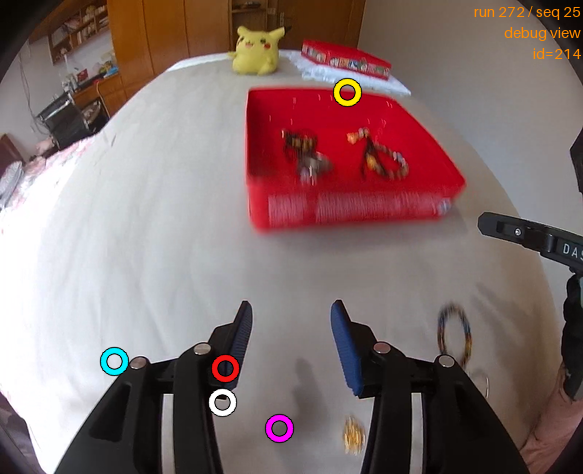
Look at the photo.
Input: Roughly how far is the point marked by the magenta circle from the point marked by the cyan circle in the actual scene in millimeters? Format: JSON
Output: {"estimate_mm": 160}
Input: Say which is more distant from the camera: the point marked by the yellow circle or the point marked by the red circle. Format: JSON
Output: {"estimate": "point marked by the yellow circle"}
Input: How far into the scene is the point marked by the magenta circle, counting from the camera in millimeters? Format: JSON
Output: {"estimate_mm": 131}
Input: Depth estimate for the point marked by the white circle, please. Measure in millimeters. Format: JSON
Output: {"estimate_mm": 139}
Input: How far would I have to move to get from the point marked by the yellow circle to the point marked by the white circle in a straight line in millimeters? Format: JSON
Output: {"estimate_mm": 435}
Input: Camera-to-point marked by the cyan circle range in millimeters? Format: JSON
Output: {"estimate_mm": 140}
